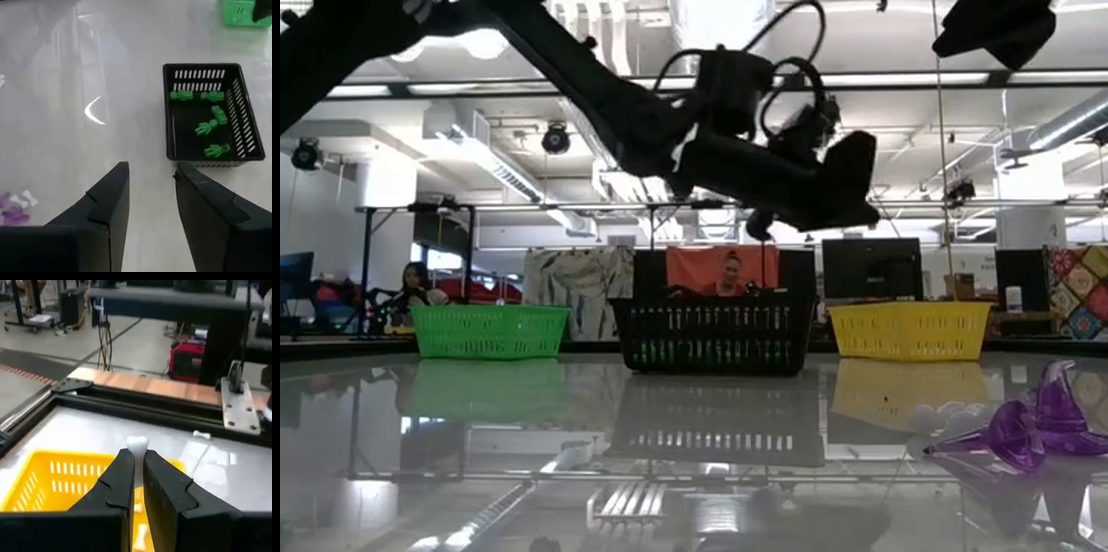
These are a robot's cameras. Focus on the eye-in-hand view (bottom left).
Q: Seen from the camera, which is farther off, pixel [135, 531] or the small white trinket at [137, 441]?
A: pixel [135, 531]
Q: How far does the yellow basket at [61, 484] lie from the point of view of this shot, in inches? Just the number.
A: 10.1
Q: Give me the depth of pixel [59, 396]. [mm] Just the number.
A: 423
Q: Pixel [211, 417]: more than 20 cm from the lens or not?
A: yes
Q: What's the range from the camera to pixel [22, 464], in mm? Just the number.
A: 304
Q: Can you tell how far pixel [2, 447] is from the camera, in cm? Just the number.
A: 30.4
